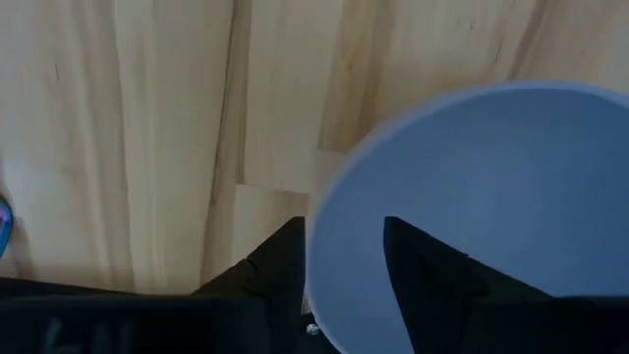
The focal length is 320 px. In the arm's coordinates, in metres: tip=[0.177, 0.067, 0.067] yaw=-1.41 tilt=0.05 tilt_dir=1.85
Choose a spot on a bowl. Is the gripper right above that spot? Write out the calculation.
Bowl: at (472, 197)
Spot straight below the gripper: (341, 165)
Offset right in the image ≈ 0.074 m
Offset up in the image ≈ -0.016 m
Image right, in the arm's axes = (cos(yaw), sin(yaw)) = (cos(-1.41), sin(-1.41)) = (0.160, -0.987)
Image up, in the arm's axes = (-sin(yaw), cos(yaw)) = (0.987, 0.160)
Move = offset right × image right + offset up × image up = 0.074 × (0.160, -0.987) + (-0.016) × (0.987, 0.160) = (-0.004, -0.076) m
Target = tip + move = (0.177, 0.067) + (-0.004, -0.076) = (0.173, -0.009) m
Distance to move = √((-0.004)² + (-0.076)²) = 0.076 m
Lined up (within 0.02 m)? 0.076 ≥ 0.02, so no
